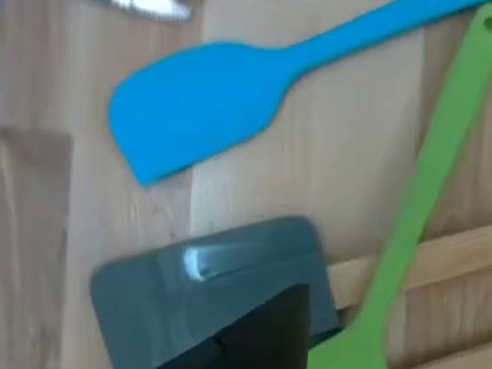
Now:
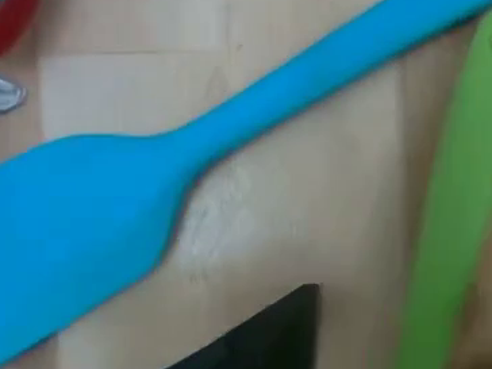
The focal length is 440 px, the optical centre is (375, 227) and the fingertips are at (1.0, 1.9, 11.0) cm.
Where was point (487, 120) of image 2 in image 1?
[475, 71]
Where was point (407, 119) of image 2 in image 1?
[426, 66]
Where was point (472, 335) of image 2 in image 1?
[449, 205]
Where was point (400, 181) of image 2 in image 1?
[417, 107]
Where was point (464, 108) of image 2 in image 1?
[462, 62]
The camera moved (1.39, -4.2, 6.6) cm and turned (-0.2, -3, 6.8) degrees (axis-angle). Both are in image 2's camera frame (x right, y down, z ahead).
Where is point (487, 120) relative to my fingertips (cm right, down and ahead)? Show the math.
Match in image 1: (475, 71)
Lens distortion: small
Without the rotation = (475, 71) rotated by (0.2, 3, -6.8) degrees = (480, 55)
Disparity in y = 55 − 120 = -65 px
Pixels from centre = 55 − 227 = -172 px
Depth = (focal length × move down − pixels from centre × move ahead) / disparity = (440 × (-4.2) − (-172) × 6.6) / (-65) = (-1848 − (-1135.2)) / (-65) = -712.8 / (-65) = 11.0 cm
Right of the camera = (x − centre x) × depth / focal length = (487 − 375) × 11.0 / 440 = 2.8 cm
Down from the camera = (y − centre y) × depth / focal length = (120 − 227) × 11.0 / 440 = -2.7 cm
From the fingertips = (right, down, depth) − fingertips = (2.8, -2.7, 11.0) − (1.0, 1.9, 11.0) = (1.8, -4.6, 0.0) cm
Would closing now pinch that exact spot? no
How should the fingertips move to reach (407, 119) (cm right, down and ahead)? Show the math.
Match in image 1: (426, 66)
Lens distortion: small
Without the rotation = (426, 66) rotated by (0.2, 3, -6.8) degrees = (430, 57)
Disparity in y = 57 − 119 = -62 px
Pixels from centre = 57 − 227 = -170 px
Depth = (focal length × move down − pixels from centre × move ahead) / disparity = (440 × (-4.2) − (-170) × 6.6) / (-62) = (-1848 − (-1122)) / (-62) = -726 / (-62) = 11.7 cm
Right of the camera = (x − centre x) × depth / focal length = (407 − 375) × 11.7 / 440 = 0.9 cm
Down from the camera = (y − centre y) × depth / focal length = (119 − 227) × 11.7 / 440 = -2.9 cm
From the fingertips = (right, down, depth) − fingertips = (0.9, -2.9, 11.7) − (1.0, 1.9, 11.0) = (-0.1, -4.8, 0.7) cm
Would closing now pinch that exact spot? no
